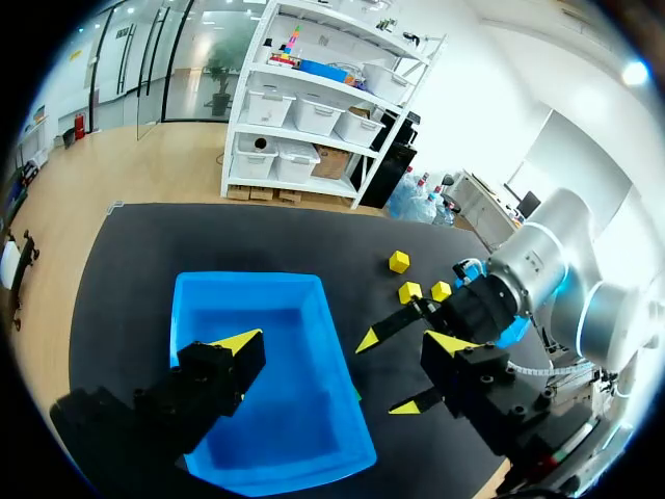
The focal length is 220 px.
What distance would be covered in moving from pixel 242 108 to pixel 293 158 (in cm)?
55.0

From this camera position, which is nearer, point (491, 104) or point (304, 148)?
point (304, 148)

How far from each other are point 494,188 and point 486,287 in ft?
11.069

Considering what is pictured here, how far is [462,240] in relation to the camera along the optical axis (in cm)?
72.2

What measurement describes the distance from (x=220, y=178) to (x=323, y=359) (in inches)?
69.82

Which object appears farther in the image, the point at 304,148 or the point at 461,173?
the point at 461,173

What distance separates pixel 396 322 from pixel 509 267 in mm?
151

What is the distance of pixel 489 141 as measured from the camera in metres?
2.252

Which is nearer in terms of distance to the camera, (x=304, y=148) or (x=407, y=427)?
(x=407, y=427)

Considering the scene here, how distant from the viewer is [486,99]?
1.743 m

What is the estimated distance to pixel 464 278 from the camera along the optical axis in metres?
0.245

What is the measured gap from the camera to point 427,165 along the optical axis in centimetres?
237.4

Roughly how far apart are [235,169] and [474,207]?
334.7 centimetres

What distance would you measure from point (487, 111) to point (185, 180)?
337.0cm

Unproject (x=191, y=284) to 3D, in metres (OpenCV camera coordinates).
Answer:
(-0.164, 0.033, 0.195)

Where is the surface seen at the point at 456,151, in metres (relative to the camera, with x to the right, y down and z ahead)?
(1.446, -1.304, 2.284)

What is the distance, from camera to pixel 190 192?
128.2cm

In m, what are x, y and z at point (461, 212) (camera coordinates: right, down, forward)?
(1.982, -0.691, 3.214)

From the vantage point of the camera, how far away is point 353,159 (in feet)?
5.944

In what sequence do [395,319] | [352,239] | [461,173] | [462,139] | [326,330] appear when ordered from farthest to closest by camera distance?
[461,173] > [462,139] > [352,239] > [395,319] > [326,330]

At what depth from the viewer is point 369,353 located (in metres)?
0.295

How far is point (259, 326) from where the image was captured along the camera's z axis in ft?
0.848

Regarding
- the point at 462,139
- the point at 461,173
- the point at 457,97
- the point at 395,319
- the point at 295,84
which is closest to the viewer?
the point at 395,319
